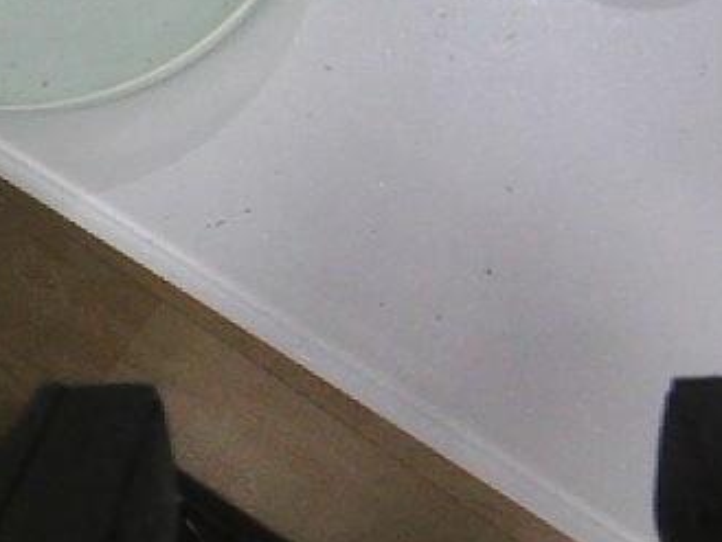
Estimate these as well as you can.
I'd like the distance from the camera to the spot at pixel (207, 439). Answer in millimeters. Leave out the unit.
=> 1149
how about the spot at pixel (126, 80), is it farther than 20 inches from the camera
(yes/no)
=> no
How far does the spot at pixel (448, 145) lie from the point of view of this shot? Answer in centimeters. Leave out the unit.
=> 33.9
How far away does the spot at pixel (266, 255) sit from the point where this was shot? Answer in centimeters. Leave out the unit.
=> 33.5
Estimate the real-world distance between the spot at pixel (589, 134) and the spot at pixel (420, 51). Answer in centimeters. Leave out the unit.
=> 6.1
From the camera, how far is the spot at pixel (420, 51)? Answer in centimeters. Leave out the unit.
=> 34.7
